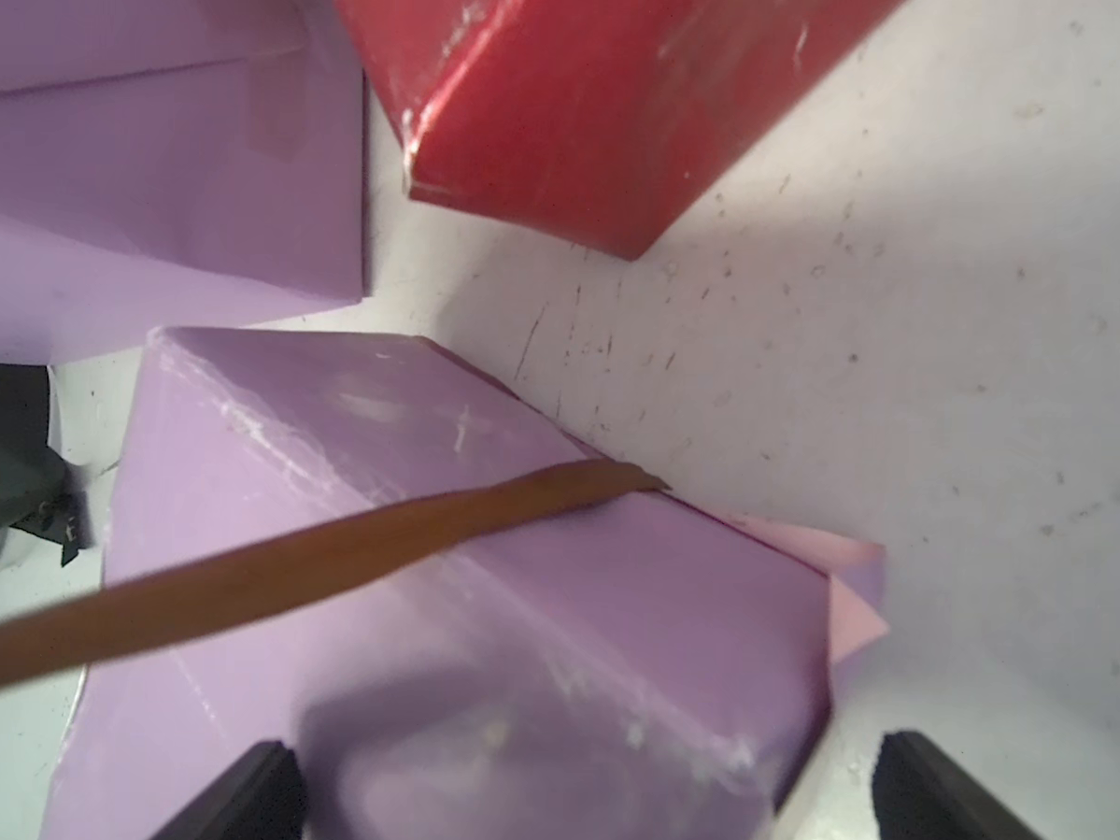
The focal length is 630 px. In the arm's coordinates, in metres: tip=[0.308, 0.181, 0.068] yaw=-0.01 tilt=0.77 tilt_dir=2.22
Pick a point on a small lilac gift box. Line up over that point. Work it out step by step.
Small lilac gift box: at (29, 78)
Where the gripper would land: (585, 771)
Gap right in the image ≈ -0.114 m
Gap up in the image ≈ 0.119 m
Image right, in the arm's axes = (cos(yaw), sin(yaw)) = (cos(-0.01), sin(-0.01)) = (1.000, -0.010)
Image up, in the arm's axes = (-sin(yaw), cos(yaw)) = (0.010, 1.000)
Move = gap right × image right + gap up × image up = -0.114 × (1.000, -0.010) + 0.119 × (0.010, 1.000) = (-0.113, 0.120) m
Goal = tip + move = (0.308, 0.181) + (-0.113, 0.120) = (0.195, 0.301) m
Distance to move = √((-0.113)² + 0.120²) = 0.165 m
Lined up already (within 0.02 m)? 0.165 ≥ 0.02, so no
